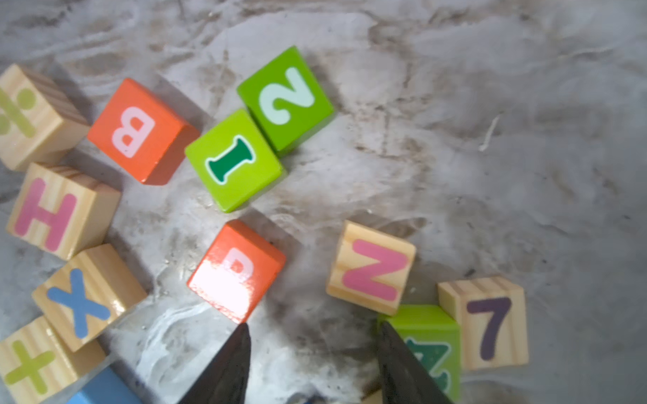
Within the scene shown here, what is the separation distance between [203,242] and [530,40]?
175mm

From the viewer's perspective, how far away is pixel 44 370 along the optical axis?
0.095 metres

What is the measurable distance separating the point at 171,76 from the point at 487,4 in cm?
14.9

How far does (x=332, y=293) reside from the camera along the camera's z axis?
0.098 metres

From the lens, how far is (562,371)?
11.9cm

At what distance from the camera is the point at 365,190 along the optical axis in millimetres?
112

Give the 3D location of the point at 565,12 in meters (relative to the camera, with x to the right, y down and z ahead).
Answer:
(0.110, -0.081, 0.112)

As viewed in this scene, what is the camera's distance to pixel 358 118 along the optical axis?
110mm

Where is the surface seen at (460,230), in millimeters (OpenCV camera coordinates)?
(64, 13, 114)

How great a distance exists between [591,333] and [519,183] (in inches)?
2.98

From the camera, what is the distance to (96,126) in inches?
3.62

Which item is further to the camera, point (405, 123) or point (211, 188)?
point (405, 123)

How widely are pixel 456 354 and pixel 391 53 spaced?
0.125 metres

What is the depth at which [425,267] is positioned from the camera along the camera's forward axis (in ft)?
0.375

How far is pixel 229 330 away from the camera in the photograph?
111mm

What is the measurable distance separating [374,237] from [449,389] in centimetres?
6.6

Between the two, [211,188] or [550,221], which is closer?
[211,188]

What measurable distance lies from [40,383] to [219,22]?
0.165 m

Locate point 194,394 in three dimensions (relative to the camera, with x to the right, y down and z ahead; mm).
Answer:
(-34, 47, 61)

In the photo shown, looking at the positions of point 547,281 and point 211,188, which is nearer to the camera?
point 211,188

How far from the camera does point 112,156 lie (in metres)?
0.093
